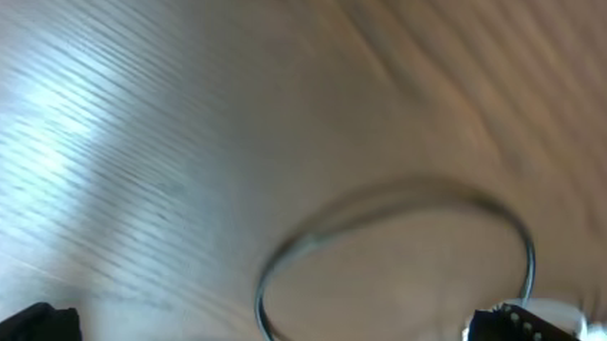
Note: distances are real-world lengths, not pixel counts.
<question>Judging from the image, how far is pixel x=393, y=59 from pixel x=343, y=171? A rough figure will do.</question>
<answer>Roughly 6 centimetres</answer>
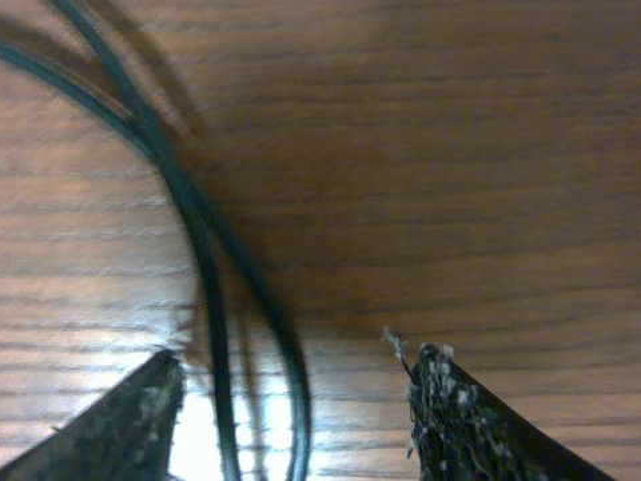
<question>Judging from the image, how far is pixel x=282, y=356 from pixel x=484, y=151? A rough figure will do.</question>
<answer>Roughly 7 centimetres</answer>
